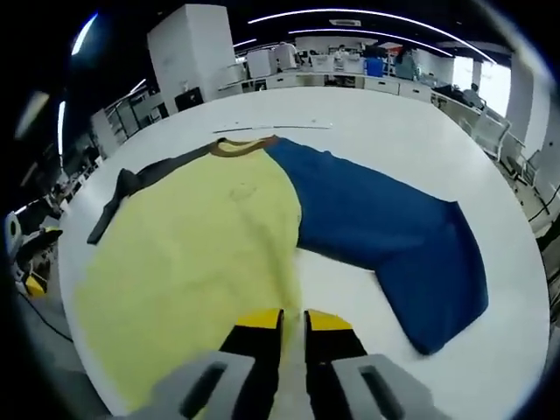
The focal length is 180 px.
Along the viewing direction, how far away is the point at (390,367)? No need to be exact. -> 2 inches.
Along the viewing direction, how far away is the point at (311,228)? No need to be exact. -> 6 inches.
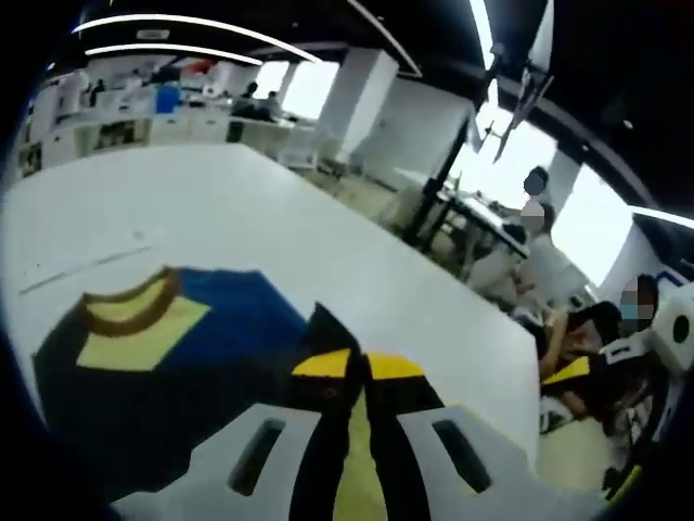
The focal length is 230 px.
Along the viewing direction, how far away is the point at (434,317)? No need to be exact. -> 13 inches.
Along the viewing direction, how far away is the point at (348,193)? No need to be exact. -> 128 inches.
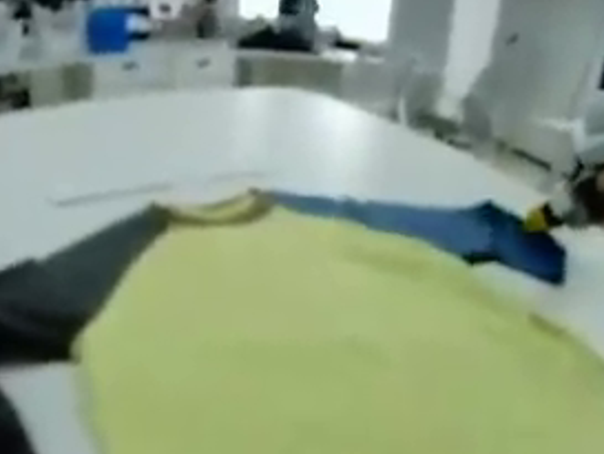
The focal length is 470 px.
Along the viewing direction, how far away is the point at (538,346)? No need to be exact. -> 13 inches.
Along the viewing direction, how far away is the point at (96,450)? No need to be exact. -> 8 inches.
